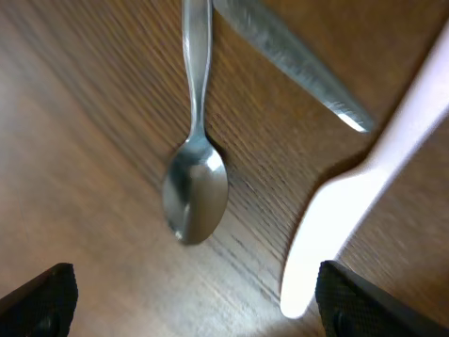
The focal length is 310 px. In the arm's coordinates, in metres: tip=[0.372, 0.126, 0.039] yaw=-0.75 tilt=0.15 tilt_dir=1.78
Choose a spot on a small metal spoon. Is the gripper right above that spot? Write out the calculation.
Small metal spoon: pixel (197, 188)
Going straight down, the gripper lands at: (209, 212)
Offset right in the picture ≈ -0.005 m
Offset up in the picture ≈ 0.012 m
Picture right, in the arm's axes = (cos(yaw), sin(yaw)) = (cos(-0.75), sin(-0.75)) = (0.732, -0.682)
Picture up, in the arm's axes = (-sin(yaw), cos(yaw)) = (0.682, 0.732)
Move = offset right × picture right + offset up × picture up = -0.005 × (0.732, -0.682) + 0.012 × (0.682, 0.732) = (0.005, 0.012) m
Target = tip + move = (0.372, 0.126) + (0.005, 0.012) = (0.377, 0.138) m
Length of the move = √(0.005² + 0.012²) = 0.013 m
Lined up (within 0.02 m)? 0.013 < 0.02, so yes
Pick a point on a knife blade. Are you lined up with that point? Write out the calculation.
Knife blade: pixel (292, 61)
Going straight down, the gripper lands at: (209, 212)
Offset right in the picture ≈ 0.029 m
Offset up in the picture ≈ 0.063 m
Picture right, in the arm's axes = (cos(yaw), sin(yaw)) = (cos(-0.75), sin(-0.75)) = (0.732, -0.682)
Picture up, in the arm's axes = (-sin(yaw), cos(yaw)) = (0.682, 0.732)
Move = offset right × picture right + offset up × picture up = 0.029 × (0.732, -0.682) + 0.063 × (0.682, 0.732) = (0.064, 0.026) m
Target = tip + move = (0.372, 0.126) + (0.064, 0.026) = (0.436, 0.152) m
Length of the move = √(0.064² + 0.026²) = 0.069 m
Lined up (within 0.02 m)? 0.069 ≥ 0.02, so no
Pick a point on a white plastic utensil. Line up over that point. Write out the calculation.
White plastic utensil: pixel (367, 179)
Going straight down, the gripper lands at: (209, 212)
Offset right in the picture ≈ 0.064 m
Offset up in the picture ≈ 0.019 m
Picture right, in the arm's axes = (cos(yaw), sin(yaw)) = (cos(-0.75), sin(-0.75)) = (0.732, -0.682)
Picture up, in the arm's axes = (-sin(yaw), cos(yaw)) = (0.682, 0.732)
Move = offset right × picture right + offset up × picture up = 0.064 × (0.732, -0.682) + 0.019 × (0.682, 0.732) = (0.060, -0.030) m
Target = tip + move = (0.372, 0.126) + (0.060, -0.030) = (0.432, 0.096) m
Length of the move = √(0.060² + (-0.030)²) = 0.067 m
Already lined up (within 0.02 m)? 0.067 ≥ 0.02, so no
